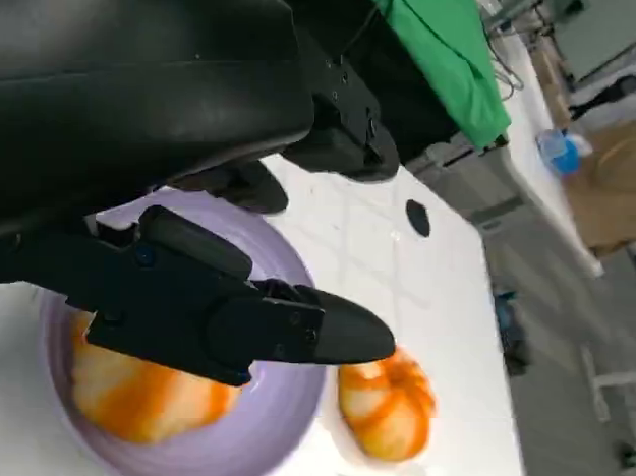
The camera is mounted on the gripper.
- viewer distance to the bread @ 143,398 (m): 0.204
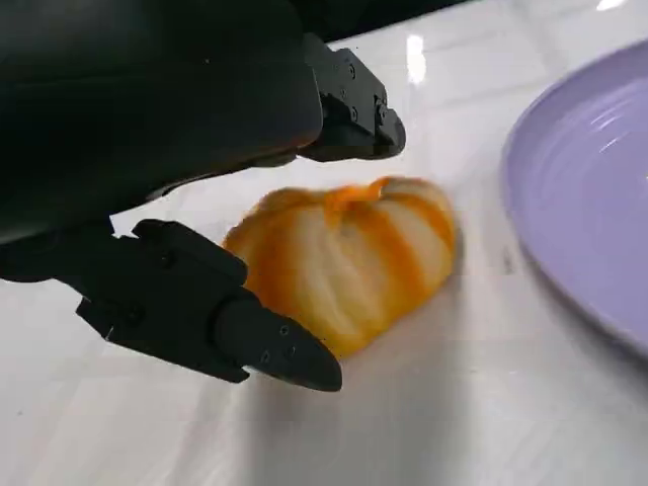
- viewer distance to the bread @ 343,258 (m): 0.145
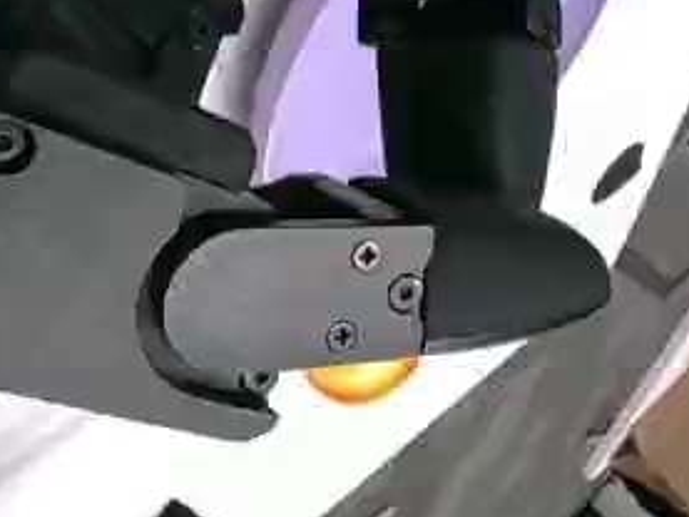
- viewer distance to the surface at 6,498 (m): 0.391
